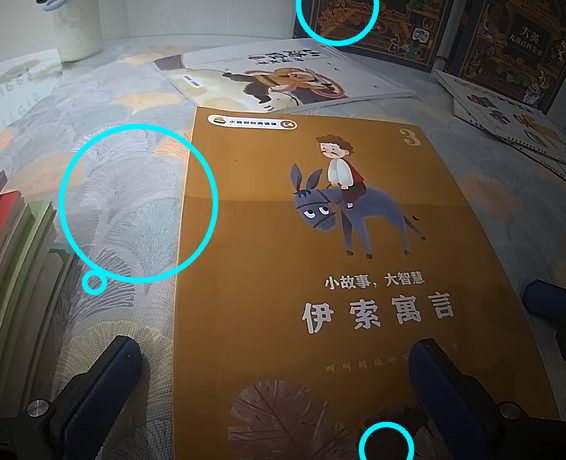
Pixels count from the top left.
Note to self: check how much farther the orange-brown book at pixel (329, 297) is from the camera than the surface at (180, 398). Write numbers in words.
Three centimetres

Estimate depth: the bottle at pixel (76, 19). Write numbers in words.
Twenty-eight centimetres

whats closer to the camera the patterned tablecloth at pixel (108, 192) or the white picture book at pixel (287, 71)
The patterned tablecloth

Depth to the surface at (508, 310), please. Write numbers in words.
Thirteen centimetres

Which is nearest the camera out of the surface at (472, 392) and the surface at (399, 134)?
The surface at (472, 392)

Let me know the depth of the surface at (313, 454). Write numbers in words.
Nine centimetres

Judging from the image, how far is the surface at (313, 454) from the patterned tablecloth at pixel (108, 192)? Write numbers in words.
Sixteen centimetres

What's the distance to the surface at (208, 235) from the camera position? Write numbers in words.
Fourteen centimetres

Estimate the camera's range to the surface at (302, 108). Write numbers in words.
Twenty-four centimetres

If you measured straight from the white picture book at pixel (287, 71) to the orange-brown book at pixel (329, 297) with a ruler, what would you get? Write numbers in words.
Twenty-four centimetres

